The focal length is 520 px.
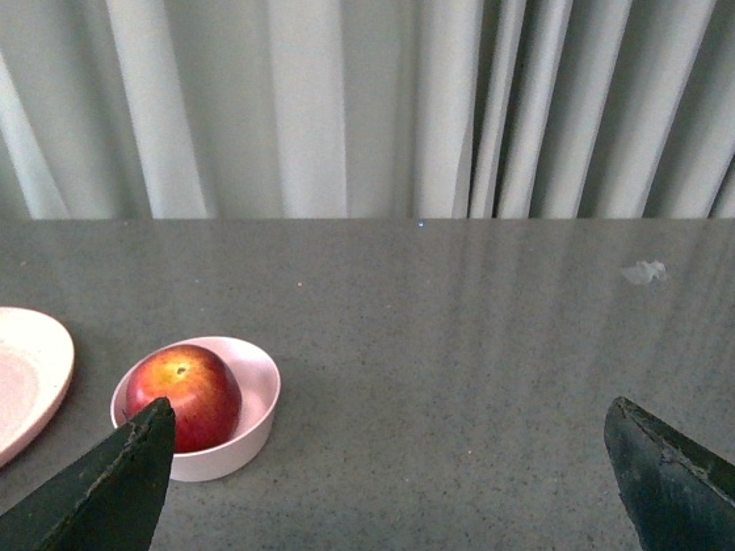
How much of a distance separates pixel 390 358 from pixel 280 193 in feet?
1.17

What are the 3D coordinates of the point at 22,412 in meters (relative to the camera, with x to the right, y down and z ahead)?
(-0.276, 0.110, 0.401)

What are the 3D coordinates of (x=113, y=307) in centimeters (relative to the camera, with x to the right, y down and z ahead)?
(-26.9, 3.4, 54.0)

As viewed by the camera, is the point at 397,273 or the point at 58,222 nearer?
the point at 397,273

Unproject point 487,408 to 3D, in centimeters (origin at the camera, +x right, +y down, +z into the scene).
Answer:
(9.7, 10.8, 42.4)

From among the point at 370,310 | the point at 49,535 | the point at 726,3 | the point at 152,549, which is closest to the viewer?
the point at 49,535

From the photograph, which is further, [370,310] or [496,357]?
[370,310]

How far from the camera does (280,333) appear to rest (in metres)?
0.51

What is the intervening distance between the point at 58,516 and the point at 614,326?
0.54m

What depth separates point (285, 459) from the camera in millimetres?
374

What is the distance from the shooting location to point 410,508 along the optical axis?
34.3 cm

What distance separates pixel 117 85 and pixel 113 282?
0.26 meters

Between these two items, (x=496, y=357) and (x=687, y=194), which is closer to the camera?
(x=496, y=357)

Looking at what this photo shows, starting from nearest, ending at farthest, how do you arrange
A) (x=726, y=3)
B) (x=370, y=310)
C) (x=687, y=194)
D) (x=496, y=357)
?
(x=496, y=357), (x=370, y=310), (x=726, y=3), (x=687, y=194)

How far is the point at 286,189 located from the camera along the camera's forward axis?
0.72m

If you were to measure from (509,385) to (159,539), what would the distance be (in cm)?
29.5

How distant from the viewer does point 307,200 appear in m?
0.72

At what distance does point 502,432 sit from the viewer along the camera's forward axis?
402mm

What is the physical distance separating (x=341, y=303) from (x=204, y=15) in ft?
1.25

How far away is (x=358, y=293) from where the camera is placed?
1.872 ft

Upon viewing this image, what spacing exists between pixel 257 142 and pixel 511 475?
1.724 ft

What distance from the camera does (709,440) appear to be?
400 millimetres

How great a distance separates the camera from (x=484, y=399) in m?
0.43
